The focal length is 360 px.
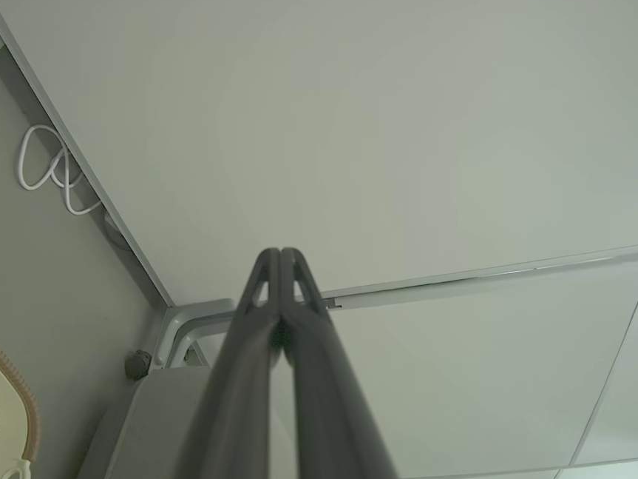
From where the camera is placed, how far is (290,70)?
58.4 centimetres

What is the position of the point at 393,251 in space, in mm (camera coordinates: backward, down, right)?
(-827, 27, 168)

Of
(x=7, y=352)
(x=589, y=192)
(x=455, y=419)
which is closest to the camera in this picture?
(x=7, y=352)

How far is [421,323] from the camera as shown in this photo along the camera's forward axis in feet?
3.168

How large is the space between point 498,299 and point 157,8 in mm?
939

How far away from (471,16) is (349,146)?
0.888ft

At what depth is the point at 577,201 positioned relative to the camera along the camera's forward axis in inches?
30.21

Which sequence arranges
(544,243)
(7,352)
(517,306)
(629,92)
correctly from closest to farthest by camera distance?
(7,352)
(629,92)
(544,243)
(517,306)

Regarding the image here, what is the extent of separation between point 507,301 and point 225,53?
846mm

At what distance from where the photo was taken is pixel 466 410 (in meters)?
1.211

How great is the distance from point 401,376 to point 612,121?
0.804 m

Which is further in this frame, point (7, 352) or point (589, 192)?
point (589, 192)

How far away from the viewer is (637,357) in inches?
41.53

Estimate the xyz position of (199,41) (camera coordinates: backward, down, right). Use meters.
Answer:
(-0.547, -0.314, -0.188)

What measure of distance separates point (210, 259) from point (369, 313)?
423 millimetres

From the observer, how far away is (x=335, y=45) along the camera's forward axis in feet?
1.863

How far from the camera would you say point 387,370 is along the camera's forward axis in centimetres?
108.1

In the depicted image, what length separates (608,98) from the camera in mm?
643

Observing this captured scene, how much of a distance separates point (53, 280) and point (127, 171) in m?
0.245

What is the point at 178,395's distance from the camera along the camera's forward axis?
65.7 cm

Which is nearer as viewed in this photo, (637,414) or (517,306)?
(517,306)

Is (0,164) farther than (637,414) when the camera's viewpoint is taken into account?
No

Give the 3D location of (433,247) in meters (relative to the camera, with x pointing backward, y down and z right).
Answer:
(-0.824, 0.018, 0.255)
